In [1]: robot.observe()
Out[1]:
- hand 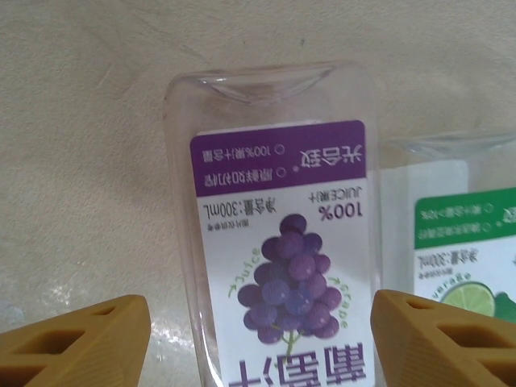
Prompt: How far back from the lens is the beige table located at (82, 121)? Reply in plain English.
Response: Relative to the camera, the beige table located at (82, 121) sits at a depth of 123 millimetres.

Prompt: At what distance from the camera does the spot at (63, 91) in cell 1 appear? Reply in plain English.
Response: The depth of the spot at (63, 91) in cell 1 is 121 millimetres.

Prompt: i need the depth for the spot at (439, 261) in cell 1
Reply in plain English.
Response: The z-distance from the camera to the spot at (439, 261) in cell 1 is 104 millimetres.

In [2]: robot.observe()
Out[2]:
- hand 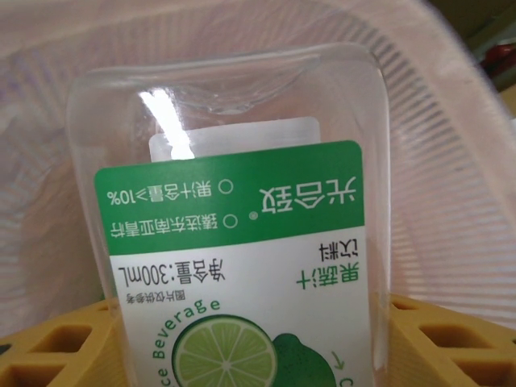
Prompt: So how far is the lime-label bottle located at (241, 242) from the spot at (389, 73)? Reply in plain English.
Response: The spot at (389, 73) lies at a distance from the lime-label bottle located at (241, 242) of about 153 millimetres.

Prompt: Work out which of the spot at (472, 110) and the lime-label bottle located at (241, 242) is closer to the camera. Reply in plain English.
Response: Of the spot at (472, 110) and the lime-label bottle located at (241, 242), the one in front from the camera's view is the lime-label bottle located at (241, 242).

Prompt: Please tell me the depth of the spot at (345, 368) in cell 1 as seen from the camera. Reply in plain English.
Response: The photo places the spot at (345, 368) in cell 1 at a depth of 105 millimetres.

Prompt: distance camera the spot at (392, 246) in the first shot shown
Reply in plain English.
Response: The distance between the lens and the spot at (392, 246) in the first shot shown is 101 millimetres.

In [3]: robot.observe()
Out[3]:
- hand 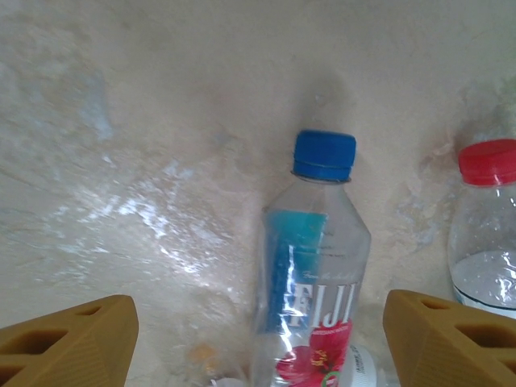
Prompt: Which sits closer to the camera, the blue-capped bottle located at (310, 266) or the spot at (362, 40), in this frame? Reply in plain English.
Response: Looking at the blue-capped bottle located at (310, 266) and the spot at (362, 40), what sits nearer the lens is the blue-capped bottle located at (310, 266).

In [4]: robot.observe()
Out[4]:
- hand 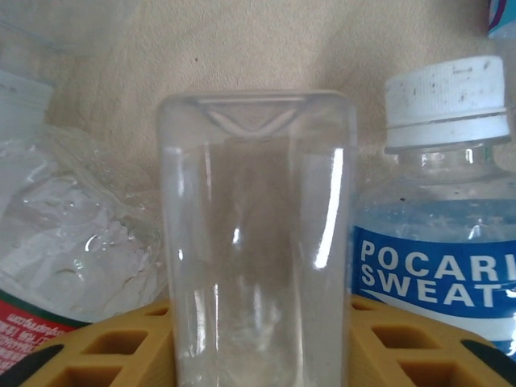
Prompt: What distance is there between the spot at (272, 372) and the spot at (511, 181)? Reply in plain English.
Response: The spot at (511, 181) lies at a distance from the spot at (272, 372) of about 76 millimetres.

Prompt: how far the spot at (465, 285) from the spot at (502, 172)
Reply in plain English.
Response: Measured point to point, the spot at (465, 285) and the spot at (502, 172) are 34 millimetres apart.

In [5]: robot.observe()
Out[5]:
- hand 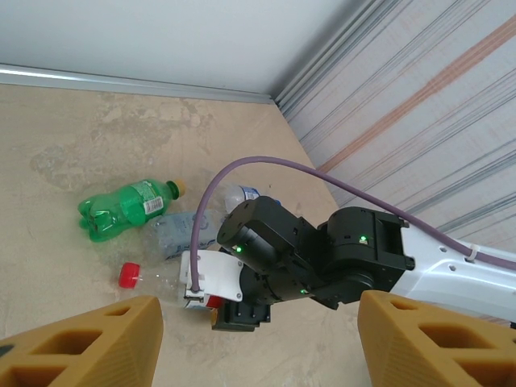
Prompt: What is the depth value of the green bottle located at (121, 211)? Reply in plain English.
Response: The green bottle located at (121, 211) appears at a camera distance of 413 millimetres.

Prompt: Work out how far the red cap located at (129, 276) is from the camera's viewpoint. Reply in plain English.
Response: Measured from the camera, the red cap located at (129, 276) is 394 millimetres away.

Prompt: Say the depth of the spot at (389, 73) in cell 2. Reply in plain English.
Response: From the lens, the spot at (389, 73) in cell 2 is about 171 millimetres away.

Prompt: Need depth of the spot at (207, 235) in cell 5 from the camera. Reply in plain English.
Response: The scene depth at the spot at (207, 235) in cell 5 is 478 millimetres.

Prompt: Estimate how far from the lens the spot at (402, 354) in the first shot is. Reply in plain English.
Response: The camera sees the spot at (402, 354) in the first shot at a depth of 76 millimetres.

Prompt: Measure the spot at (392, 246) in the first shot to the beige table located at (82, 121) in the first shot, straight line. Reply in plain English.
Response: Taking depth into account, the spot at (392, 246) in the first shot and the beige table located at (82, 121) in the first shot are 124 millimetres apart.

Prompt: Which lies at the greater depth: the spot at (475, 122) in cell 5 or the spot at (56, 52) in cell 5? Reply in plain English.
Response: In terms of distance to the camera, between the spot at (475, 122) in cell 5 and the spot at (56, 52) in cell 5 the larger belongs to the spot at (475, 122) in cell 5.

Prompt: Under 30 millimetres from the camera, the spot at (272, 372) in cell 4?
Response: No.

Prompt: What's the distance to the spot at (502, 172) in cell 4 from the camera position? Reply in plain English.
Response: The distance from the camera to the spot at (502, 172) in cell 4 comes out to 82 millimetres.

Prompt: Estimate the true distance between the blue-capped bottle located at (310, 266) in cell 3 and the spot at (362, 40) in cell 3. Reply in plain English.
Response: The blue-capped bottle located at (310, 266) in cell 3 and the spot at (362, 40) in cell 3 sit about 127 millimetres from each other.

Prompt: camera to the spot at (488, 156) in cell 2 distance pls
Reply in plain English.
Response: The photo places the spot at (488, 156) in cell 2 at a depth of 160 millimetres.

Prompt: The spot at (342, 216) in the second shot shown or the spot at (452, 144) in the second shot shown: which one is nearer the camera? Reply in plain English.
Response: Of the spot at (452, 144) in the second shot shown and the spot at (342, 216) in the second shot shown, the one nearer the lens is the spot at (342, 216) in the second shot shown.

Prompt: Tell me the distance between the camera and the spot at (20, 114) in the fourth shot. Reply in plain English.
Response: The distance from the camera to the spot at (20, 114) in the fourth shot comes out to 81 millimetres.

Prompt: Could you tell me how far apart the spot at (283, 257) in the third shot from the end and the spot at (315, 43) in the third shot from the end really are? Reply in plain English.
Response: The distance separating the spot at (283, 257) in the third shot from the end and the spot at (315, 43) in the third shot from the end is roughly 116 millimetres.

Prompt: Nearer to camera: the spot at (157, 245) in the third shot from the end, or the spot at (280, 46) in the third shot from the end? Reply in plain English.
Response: Of the spot at (157, 245) in the third shot from the end and the spot at (280, 46) in the third shot from the end, the shallower in depth is the spot at (280, 46) in the third shot from the end.

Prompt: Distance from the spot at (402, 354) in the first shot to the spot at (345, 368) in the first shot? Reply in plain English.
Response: The distance of the spot at (345, 368) in the first shot from the spot at (402, 354) in the first shot is about 36 millimetres.

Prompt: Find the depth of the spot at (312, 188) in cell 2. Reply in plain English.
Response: In camera coordinates, the spot at (312, 188) in cell 2 has a depth of 61 millimetres.

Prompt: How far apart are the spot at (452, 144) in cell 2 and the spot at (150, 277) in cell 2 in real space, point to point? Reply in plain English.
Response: The direct distance between the spot at (452, 144) in cell 2 and the spot at (150, 277) in cell 2 works out to 174 millimetres.

